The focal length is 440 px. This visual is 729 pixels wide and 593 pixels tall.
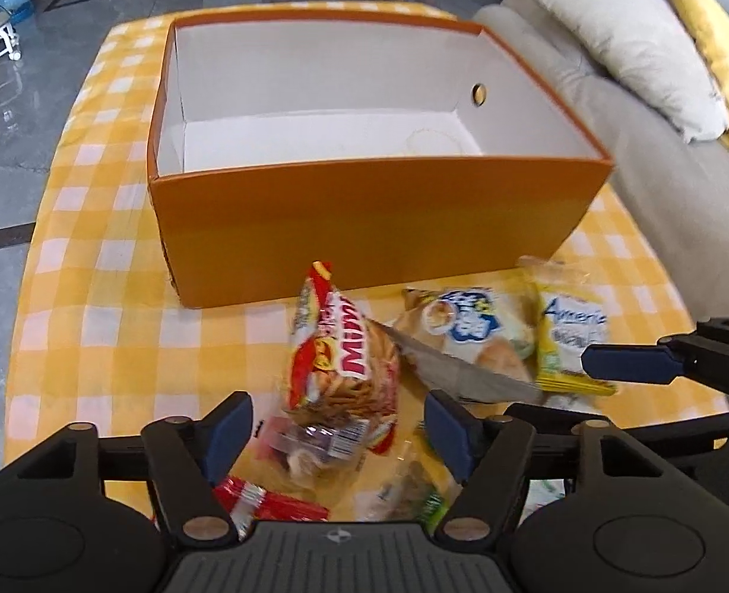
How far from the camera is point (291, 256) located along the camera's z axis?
10.00 inches

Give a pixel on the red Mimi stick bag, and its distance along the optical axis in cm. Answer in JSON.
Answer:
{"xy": [342, 367], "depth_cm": 20.7}

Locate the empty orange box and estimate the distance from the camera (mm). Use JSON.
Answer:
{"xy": [372, 230], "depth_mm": 254}

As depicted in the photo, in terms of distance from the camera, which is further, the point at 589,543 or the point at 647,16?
the point at 647,16

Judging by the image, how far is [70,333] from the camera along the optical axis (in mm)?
244

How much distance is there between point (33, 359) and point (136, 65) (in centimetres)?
38.3

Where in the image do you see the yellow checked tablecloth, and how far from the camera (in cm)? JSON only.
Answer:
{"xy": [99, 266], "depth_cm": 27.5}

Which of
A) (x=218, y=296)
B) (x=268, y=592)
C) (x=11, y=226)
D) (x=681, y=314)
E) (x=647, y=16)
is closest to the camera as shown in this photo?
(x=268, y=592)

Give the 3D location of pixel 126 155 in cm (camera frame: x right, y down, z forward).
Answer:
(-21.2, -12.7, 34.2)

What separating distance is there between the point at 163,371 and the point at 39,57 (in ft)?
5.55

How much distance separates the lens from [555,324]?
28.0 centimetres

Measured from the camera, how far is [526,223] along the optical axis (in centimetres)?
29.0

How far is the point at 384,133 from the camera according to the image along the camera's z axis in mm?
406

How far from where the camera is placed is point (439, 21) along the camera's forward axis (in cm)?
35.1

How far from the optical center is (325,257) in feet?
0.86

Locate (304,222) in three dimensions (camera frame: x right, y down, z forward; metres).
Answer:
(-0.032, -0.039, 0.231)

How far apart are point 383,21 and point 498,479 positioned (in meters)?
0.38

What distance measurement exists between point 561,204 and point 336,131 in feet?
0.72

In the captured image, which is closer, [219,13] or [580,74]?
[219,13]

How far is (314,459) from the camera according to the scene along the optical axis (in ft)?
0.68
